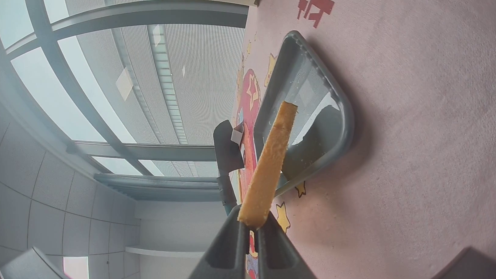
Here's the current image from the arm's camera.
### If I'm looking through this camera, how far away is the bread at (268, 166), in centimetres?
7.5 centimetres.

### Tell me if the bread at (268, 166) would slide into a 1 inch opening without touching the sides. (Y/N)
Y

